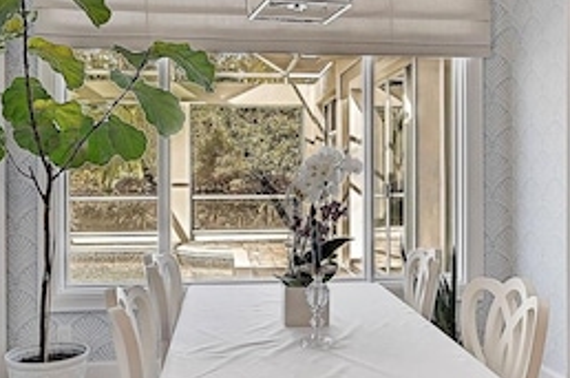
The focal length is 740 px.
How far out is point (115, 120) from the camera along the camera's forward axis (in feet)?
10.7

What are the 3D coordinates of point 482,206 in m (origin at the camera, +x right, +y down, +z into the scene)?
(1.14, 0.10, 4.23)

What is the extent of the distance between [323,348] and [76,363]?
1.76m

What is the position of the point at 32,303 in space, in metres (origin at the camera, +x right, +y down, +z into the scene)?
(-1.33, 0.60, 3.97)

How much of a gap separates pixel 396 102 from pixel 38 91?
6.92 ft

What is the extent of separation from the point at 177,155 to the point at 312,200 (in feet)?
6.55

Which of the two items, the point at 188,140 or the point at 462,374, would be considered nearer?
the point at 462,374

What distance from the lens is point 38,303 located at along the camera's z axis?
3.98 m

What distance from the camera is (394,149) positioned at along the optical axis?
14.6 ft

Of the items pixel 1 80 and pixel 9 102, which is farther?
pixel 1 80

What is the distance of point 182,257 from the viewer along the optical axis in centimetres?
434

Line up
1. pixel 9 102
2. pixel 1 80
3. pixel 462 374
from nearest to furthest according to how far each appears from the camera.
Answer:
pixel 462 374
pixel 9 102
pixel 1 80

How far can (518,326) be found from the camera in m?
2.21

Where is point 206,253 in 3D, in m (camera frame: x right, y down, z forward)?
(-0.45, 0.37, 4.36)

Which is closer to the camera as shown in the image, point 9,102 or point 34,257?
point 9,102

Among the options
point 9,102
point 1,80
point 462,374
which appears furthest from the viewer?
point 1,80

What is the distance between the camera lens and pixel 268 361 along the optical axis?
2.08m

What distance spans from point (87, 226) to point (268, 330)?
6.65 ft

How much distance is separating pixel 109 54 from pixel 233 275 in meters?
1.45

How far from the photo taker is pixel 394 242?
14.8ft

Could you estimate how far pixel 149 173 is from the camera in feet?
13.7

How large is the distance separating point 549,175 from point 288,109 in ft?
4.98

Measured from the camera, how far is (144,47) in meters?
3.96
